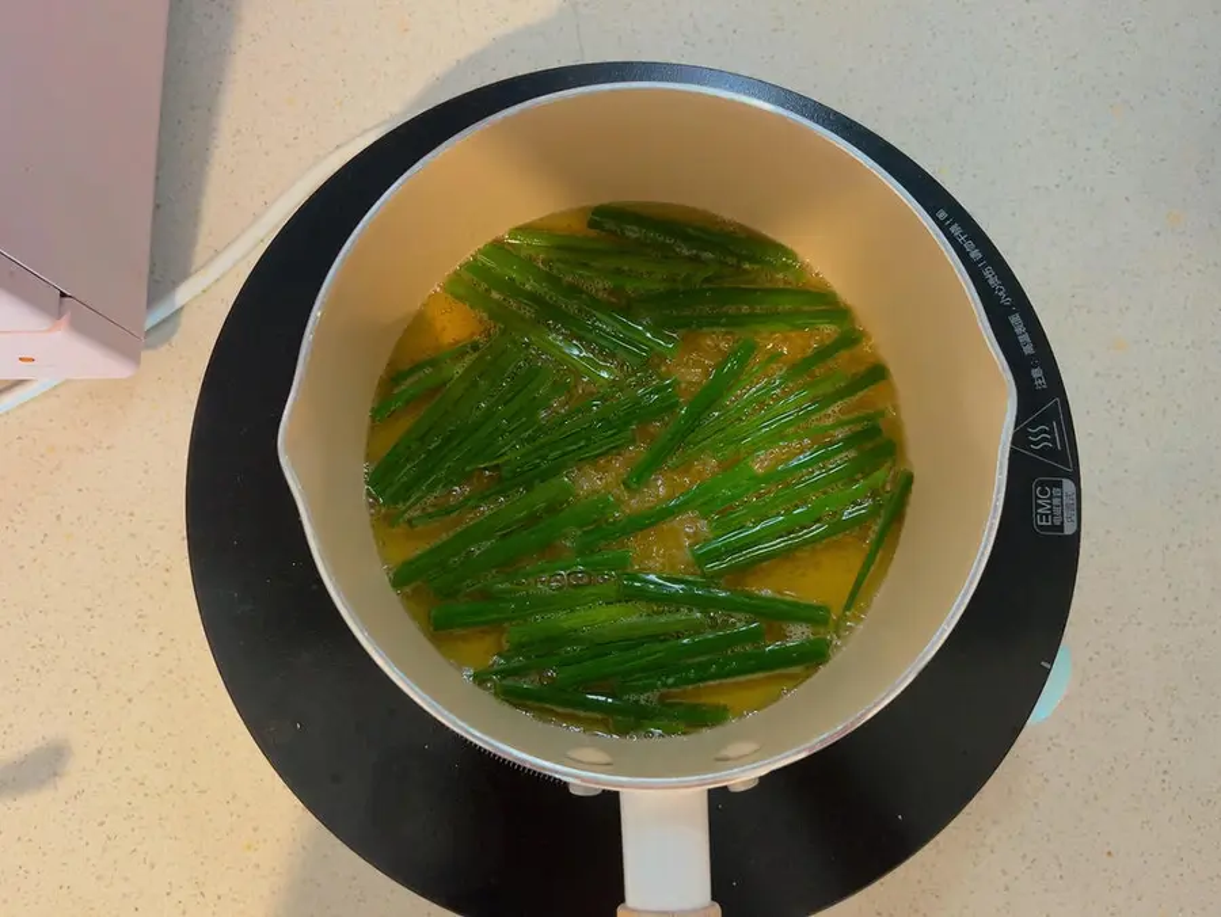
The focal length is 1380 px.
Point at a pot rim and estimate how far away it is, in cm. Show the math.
Location: (590, 773)
Edge pixels: (281, 437), (1003, 486)
Apparent span = √((1003 - 281)² + (486 - 437)²) = 724 px
Real span ≈ 18.1 cm
Distance from the camera = focal length × real span / apparent span = 1380 × 18.1 / 724 = 34.5 cm
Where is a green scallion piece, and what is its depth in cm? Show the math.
Location: (611, 706)
Edge pixels: (494, 689), (727, 716)
Apparent span = √((727 - 494)² + (716 - 689)²) = 235 px
Real span ≈ 7.0 cm
Distance from the camera = focal length × real span / apparent span = 1380 × 7.0 / 235 = 41.1 cm
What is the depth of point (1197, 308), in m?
0.491
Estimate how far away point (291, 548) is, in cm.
44.7
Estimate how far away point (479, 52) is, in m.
0.504
